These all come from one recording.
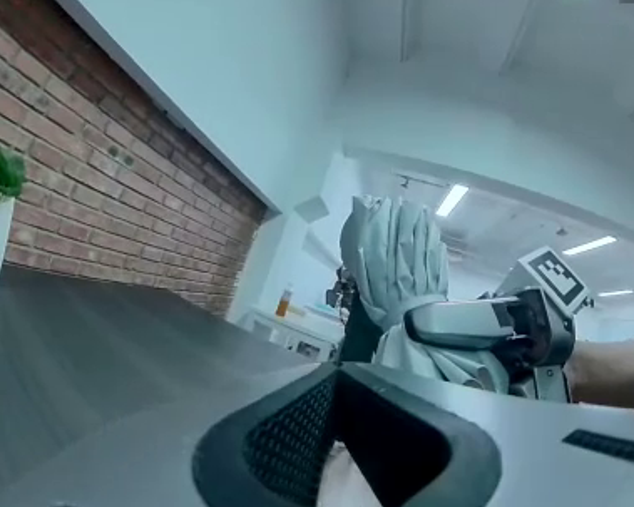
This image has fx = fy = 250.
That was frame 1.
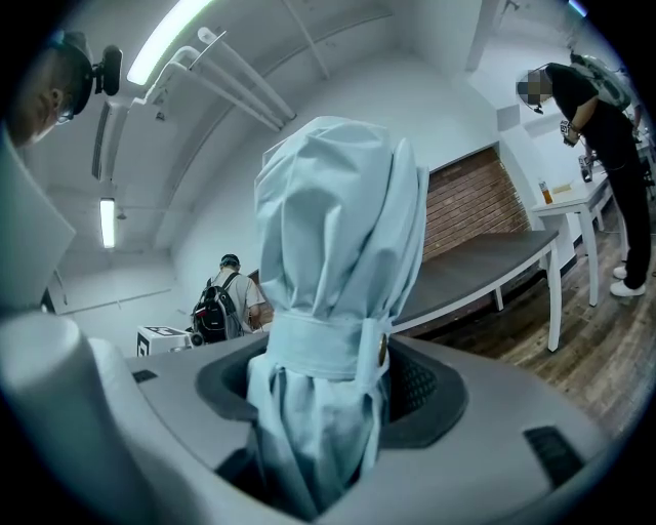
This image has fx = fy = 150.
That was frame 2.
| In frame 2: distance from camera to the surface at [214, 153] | 166.2 centimetres |
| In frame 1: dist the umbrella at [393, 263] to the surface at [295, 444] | 14.8 centimetres |
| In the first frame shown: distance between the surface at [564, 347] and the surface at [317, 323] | 173.5 centimetres |
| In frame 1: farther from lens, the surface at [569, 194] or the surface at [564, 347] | the surface at [569, 194] |
